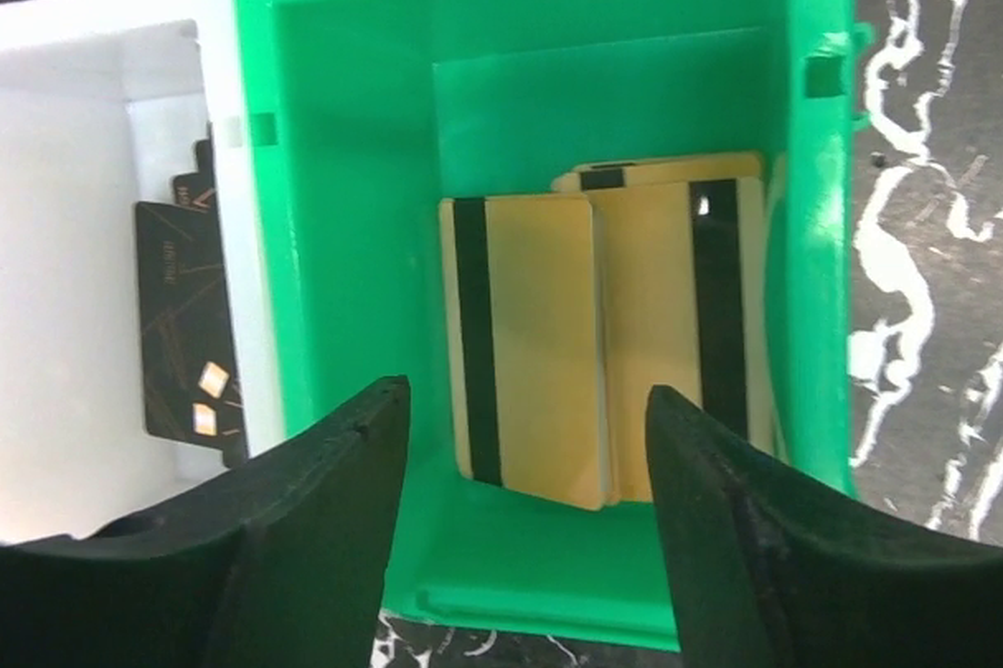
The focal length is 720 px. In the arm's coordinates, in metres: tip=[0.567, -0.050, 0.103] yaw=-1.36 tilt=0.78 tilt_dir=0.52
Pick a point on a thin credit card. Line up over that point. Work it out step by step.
Thin credit card: at (515, 239)
Spot straight below the gripper: (579, 353)
Gap right in the image ≈ -0.020 m
Gap up in the image ≈ 0.031 m
Image right, in the arm's axes = (cos(yaw), sin(yaw)) = (cos(-1.36), sin(-1.36)) = (0.209, -0.978)
Image up, in the arm's axes = (-sin(yaw), cos(yaw)) = (0.978, 0.209)
Move = gap right × image right + gap up × image up = -0.020 × (0.209, -0.978) + 0.031 × (0.978, 0.209) = (0.026, 0.026) m
New position = tip + move = (0.567, -0.050) + (0.026, 0.026) = (0.593, -0.024) m
Length of the move = √(0.026² + 0.026²) = 0.037 m
Lined up already (within 0.02 m)? 0.037 ≥ 0.02, so no
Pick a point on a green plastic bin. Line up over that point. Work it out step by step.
Green plastic bin: at (487, 51)
Spot straight below the gripper: (579, 353)
Gap right in the image ≈ -0.031 m
Gap up in the image ≈ 0.085 m
Image right, in the arm's axes = (cos(yaw), sin(yaw)) = (cos(-1.36), sin(-1.36)) = (0.209, -0.978)
Image up, in the arm's axes = (-sin(yaw), cos(yaw)) = (0.978, 0.209)
Move = gap right × image right + gap up × image up = -0.031 × (0.209, -0.978) + 0.085 × (0.978, 0.209) = (0.077, 0.048) m
New position = tip + move = (0.567, -0.050) + (0.077, 0.048) = (0.644, -0.002) m
Length of the move = √(0.077² + 0.048²) = 0.091 m
Lined up already (within 0.02 m)? 0.091 ≥ 0.02, so no
